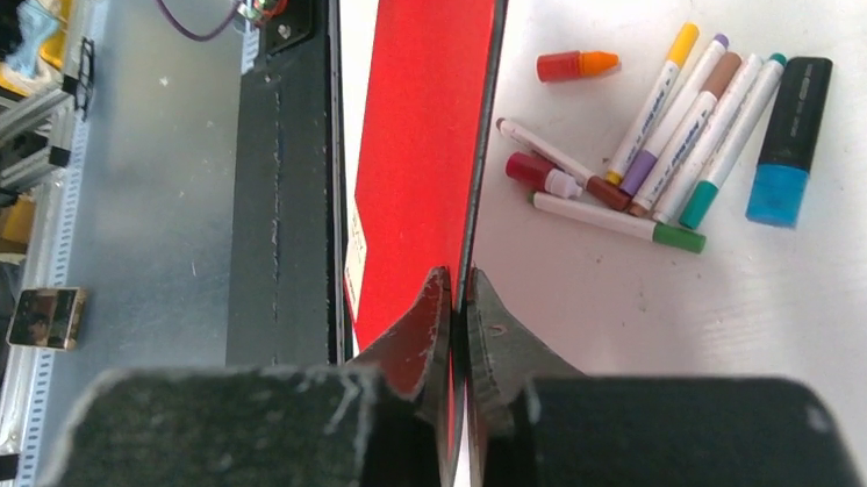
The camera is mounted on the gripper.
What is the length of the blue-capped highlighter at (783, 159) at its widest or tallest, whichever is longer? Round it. 0.11 m.
